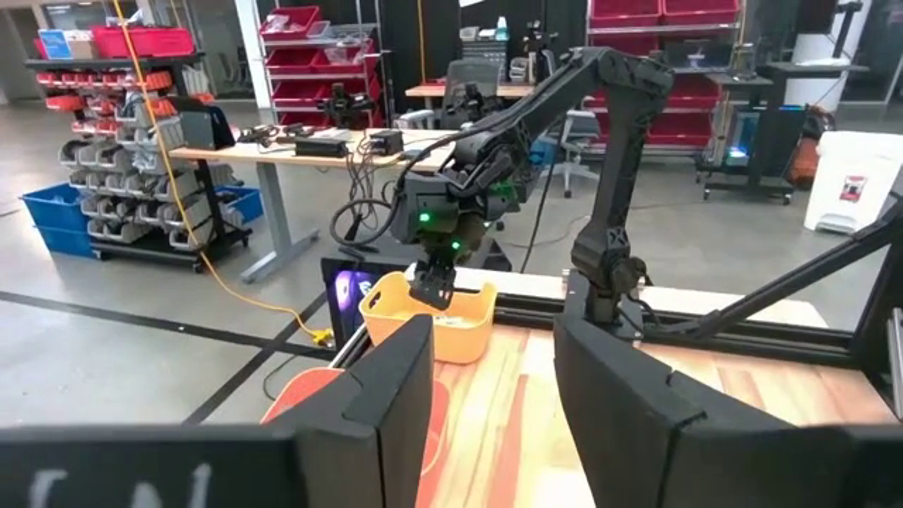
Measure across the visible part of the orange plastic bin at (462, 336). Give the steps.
Physical size ~ 21.1 cm
Edge pixels: (358, 309), (491, 326)
Size in the image = sqrt((491 - 358)**2 + (326 - 309)**2) = 134 px
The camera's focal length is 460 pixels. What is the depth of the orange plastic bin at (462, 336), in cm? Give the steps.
Distance = focal length * physical size / size in the image = 460 * 21.1 / 134 = 72.4 cm
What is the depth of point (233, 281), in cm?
269.8
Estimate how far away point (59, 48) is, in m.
2.451
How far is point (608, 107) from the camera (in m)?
0.621
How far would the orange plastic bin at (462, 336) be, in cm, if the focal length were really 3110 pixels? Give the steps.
Distance = focal length * physical size / size in the image = 3110 * 21.1 / 134 = 489.7 cm
